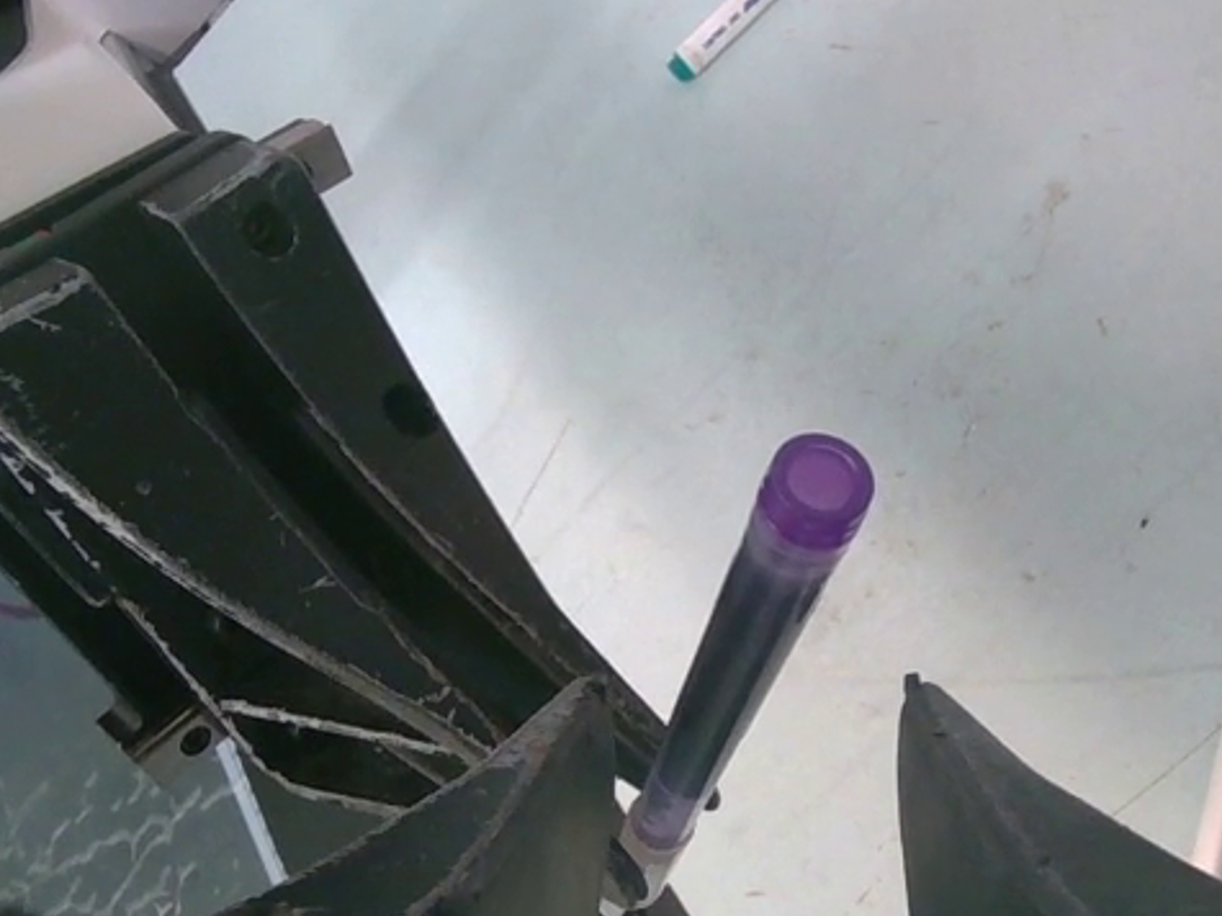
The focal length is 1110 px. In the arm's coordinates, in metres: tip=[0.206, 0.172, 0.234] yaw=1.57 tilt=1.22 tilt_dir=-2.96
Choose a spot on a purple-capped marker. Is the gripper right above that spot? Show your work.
Purple-capped marker: pixel (821, 485)
Spot straight below the gripper: (1071, 815)
Error right in the image ≈ 0.032 m (measured in the arm's xy plane; from this camera angle, the point appears left of the landing spot)
Error up in the image ≈ 0.007 m
Image right, in the arm's axes = (cos(yaw), sin(yaw)) = (cos(1.57), sin(1.57)) = (0.001, 1.000)
Image up, in the arm's axes = (-sin(yaw), cos(yaw)) = (-1.000, 0.001)
Move = error right × image right + error up × image up = 0.032 × (0.001, 1.000) + 0.007 × (-1.000, 0.001) = (-0.007, 0.032) m
Target = tip + move = (0.206, 0.172) + (-0.007, 0.032) = (0.199, 0.204) m
Length of the move = √((-0.007)² + 0.032²) = 0.033 m
Lined up (within 0.02 m)? 0.033 ≥ 0.02, so no
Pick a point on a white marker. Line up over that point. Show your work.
White marker: pixel (698, 57)
Spot straight below the gripper: (1071, 815)
Error right in the image ≈ -0.131 m
Error up in the image ≈ 0.323 m
Image right, in the arm's axes = (cos(yaw), sin(yaw)) = (cos(1.57), sin(1.57)) = (0.001, 1.000)
Image up, in the arm's axes = (-sin(yaw), cos(yaw)) = (-1.000, 0.001)
Move = error right × image right + error up × image up = -0.131 × (0.001, 1.000) + 0.323 × (-1.000, 0.001) = (-0.323, -0.131) m
Target = tip + move = (0.206, 0.172) + (-0.323, -0.131) = (-0.117, 0.041) m
Length of the move = √((-0.323)² + (-0.131)²) = 0.349 m
Lined up before the move (within 0.02 m)? 0.349 ≥ 0.02, so no
